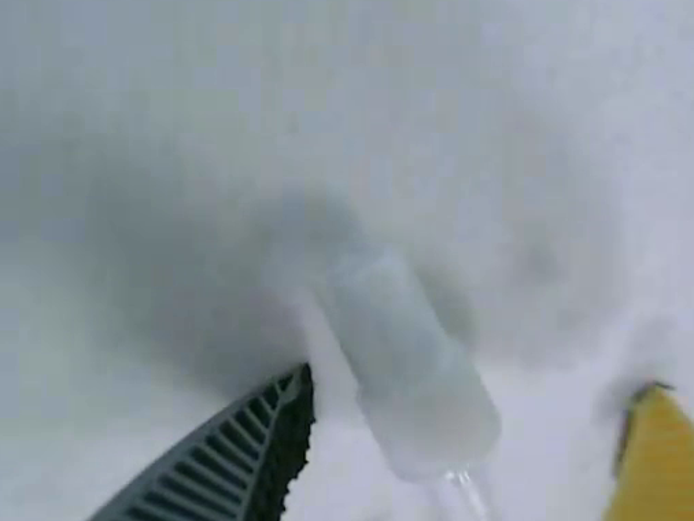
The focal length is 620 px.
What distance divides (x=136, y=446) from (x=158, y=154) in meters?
0.058

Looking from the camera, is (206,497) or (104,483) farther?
(104,483)

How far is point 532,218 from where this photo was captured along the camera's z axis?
0.452 feet

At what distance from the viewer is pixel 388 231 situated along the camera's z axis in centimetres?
12.6

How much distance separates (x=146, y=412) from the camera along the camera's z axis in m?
0.122

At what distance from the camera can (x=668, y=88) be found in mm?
137

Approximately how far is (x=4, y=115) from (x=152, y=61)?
0.025 meters

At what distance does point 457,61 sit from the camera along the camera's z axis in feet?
0.391

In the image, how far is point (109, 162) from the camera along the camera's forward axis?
10.8cm

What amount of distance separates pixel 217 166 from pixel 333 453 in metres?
0.068

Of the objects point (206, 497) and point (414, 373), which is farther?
point (414, 373)

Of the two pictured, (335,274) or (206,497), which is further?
(335,274)

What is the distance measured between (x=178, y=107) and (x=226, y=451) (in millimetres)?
58

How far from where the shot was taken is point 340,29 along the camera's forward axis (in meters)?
0.110

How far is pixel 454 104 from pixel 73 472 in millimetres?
104

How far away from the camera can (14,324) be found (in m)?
0.112

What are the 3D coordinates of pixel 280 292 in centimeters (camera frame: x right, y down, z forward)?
(-1.3, 0.6, 12.3)

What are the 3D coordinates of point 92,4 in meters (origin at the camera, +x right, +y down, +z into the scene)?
(-0.041, -0.041, 0.099)

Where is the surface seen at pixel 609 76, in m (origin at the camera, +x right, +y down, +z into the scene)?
(0.056, -0.040, 0.132)

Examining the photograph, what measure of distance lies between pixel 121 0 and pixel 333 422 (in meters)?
0.091

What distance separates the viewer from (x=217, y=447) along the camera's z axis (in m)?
0.097
